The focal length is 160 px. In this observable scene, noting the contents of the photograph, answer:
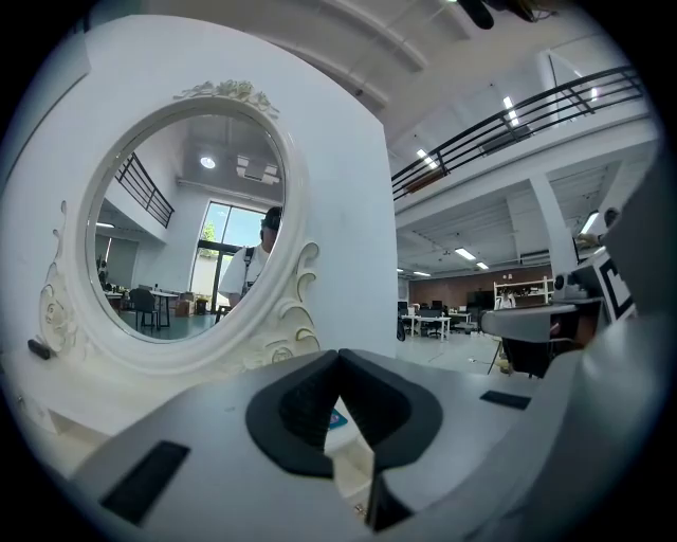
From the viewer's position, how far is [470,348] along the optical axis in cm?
312.5

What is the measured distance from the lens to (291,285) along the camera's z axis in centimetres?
29.0

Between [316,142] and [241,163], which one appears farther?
[316,142]

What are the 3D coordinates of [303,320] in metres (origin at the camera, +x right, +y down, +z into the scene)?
(-0.066, 0.101, 0.290)

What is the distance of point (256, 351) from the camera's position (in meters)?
0.238

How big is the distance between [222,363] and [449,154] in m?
3.627

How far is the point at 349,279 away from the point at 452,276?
19.054ft

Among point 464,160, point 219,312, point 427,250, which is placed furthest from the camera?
point 427,250

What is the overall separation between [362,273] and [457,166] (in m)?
2.944

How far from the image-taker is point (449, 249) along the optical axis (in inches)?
152.97

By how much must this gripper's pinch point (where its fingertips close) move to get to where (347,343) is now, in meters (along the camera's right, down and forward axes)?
(0.017, 0.147, 0.282)

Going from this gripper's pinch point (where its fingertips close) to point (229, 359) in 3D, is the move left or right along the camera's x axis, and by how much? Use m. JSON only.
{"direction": "left", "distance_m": 0.189}

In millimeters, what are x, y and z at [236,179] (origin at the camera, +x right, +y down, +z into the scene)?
(-233, -202, 303)

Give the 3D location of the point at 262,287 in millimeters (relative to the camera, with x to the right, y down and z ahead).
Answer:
(-125, 34, 251)

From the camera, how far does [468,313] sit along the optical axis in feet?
15.354

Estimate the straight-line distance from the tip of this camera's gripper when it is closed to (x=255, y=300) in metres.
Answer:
0.195

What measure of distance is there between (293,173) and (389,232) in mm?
383

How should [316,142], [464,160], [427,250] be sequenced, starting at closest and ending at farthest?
[316,142], [464,160], [427,250]

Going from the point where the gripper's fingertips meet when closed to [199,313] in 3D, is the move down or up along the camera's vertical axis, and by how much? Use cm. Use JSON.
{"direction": "down", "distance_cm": 2.6}

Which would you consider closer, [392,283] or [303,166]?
[303,166]

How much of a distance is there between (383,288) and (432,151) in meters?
3.283

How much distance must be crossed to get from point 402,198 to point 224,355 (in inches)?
126.05

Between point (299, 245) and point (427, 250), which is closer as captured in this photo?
point (299, 245)

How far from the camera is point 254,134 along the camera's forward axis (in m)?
0.316

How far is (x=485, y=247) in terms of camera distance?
140.77 inches

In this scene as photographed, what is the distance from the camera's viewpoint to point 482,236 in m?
3.074

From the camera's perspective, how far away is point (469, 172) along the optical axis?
1.577 meters
